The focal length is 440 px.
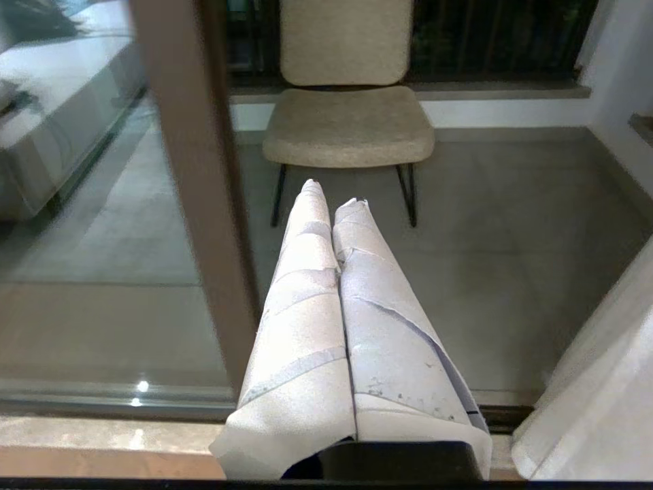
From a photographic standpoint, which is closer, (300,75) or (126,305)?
(126,305)

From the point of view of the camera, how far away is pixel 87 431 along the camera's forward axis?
110.4 centimetres

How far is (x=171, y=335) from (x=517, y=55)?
6.356 feet

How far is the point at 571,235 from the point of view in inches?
68.12

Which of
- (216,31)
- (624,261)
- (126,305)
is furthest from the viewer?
(624,261)

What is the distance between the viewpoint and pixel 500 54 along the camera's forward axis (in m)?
2.053

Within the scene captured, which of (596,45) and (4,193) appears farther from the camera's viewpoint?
(596,45)

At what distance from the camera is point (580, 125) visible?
84.07 inches

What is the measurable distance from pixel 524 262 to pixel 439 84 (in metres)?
0.908

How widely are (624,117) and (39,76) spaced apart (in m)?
2.127

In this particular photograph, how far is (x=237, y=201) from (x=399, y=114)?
1.149 m

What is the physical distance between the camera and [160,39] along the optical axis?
497mm

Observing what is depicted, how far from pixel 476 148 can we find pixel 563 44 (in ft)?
1.824

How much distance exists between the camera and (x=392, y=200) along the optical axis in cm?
190.1

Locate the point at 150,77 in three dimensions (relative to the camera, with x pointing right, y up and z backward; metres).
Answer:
(-0.216, 0.205, -0.528)

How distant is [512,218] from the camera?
1.805 meters

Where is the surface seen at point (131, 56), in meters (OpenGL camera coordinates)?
(-0.242, 0.234, -0.533)

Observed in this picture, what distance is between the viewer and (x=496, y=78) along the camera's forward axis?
208.8 centimetres

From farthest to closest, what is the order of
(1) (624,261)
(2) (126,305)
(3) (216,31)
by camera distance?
(1) (624,261)
(2) (126,305)
(3) (216,31)

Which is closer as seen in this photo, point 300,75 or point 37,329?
point 37,329

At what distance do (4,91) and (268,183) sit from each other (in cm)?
138.8

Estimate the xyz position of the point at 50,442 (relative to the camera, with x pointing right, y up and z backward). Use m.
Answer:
(-0.720, -0.515, -1.082)

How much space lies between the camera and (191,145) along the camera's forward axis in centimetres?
59.0
